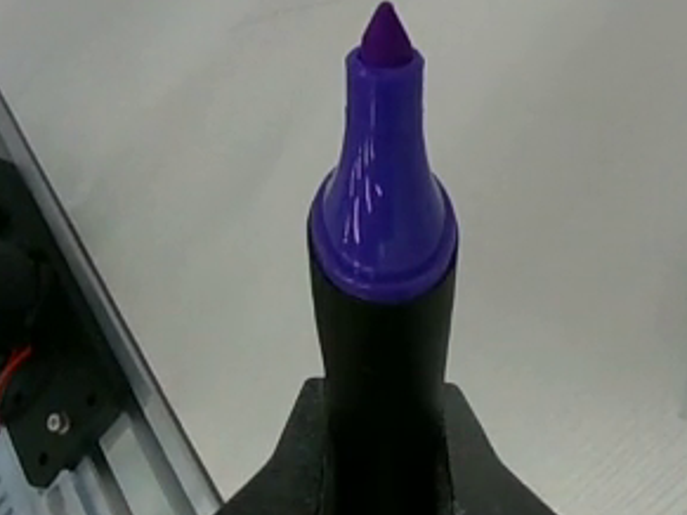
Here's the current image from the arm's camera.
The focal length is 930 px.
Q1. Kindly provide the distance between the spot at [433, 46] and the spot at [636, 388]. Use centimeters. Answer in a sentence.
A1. In the real scene, the spot at [433, 46] and the spot at [636, 388] are separated by 17.1 centimeters, point to point.

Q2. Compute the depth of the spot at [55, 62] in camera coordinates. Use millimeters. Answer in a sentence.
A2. The depth of the spot at [55, 62] is 562 millimeters.

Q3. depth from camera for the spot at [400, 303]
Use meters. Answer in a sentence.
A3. The spot at [400, 303] sits 0.100 meters from the camera.

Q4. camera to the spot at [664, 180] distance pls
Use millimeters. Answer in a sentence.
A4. The spot at [664, 180] sits 308 millimeters from the camera.

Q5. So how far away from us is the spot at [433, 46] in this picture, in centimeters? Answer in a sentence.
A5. The range from the camera to the spot at [433, 46] is 38.8 centimeters.

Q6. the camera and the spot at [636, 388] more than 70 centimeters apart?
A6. No.

